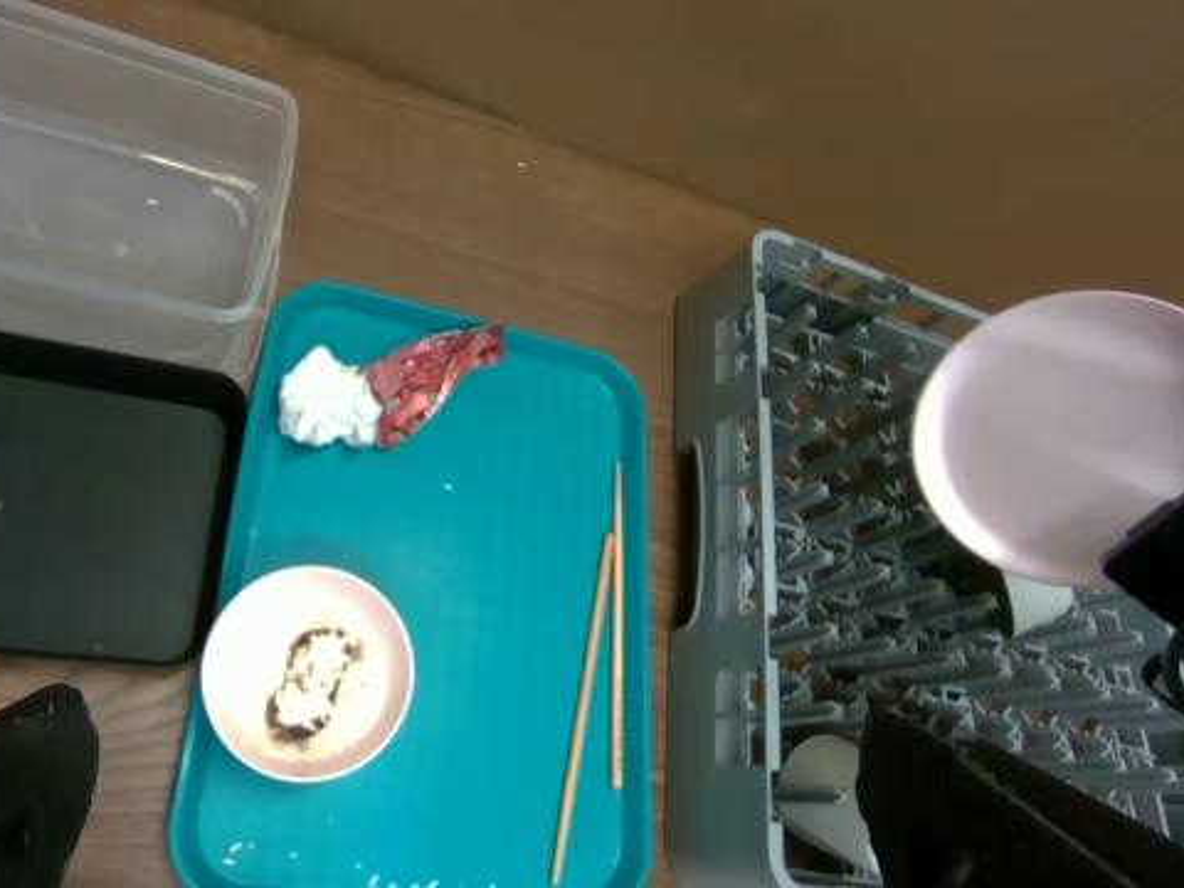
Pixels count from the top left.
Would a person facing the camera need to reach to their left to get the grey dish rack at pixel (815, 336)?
Yes

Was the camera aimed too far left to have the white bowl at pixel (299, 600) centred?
No

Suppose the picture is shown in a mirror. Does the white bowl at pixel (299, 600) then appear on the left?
No

